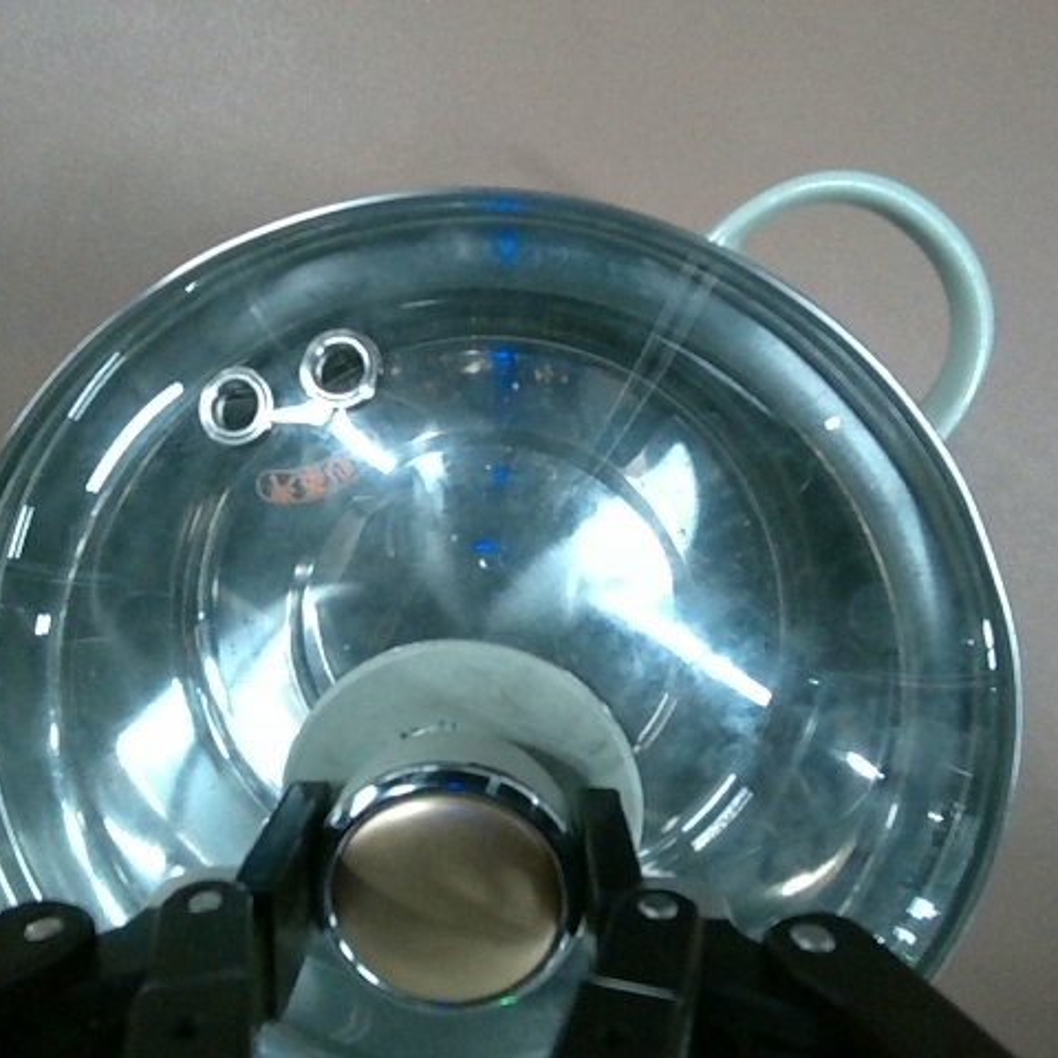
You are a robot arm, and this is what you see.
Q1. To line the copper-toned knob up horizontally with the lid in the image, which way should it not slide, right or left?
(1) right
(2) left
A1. (2) left

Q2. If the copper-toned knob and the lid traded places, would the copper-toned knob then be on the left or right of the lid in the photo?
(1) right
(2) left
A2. (1) right

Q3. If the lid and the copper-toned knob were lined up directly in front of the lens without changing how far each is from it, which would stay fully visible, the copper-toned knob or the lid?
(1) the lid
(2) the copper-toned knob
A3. (2) the copper-toned knob

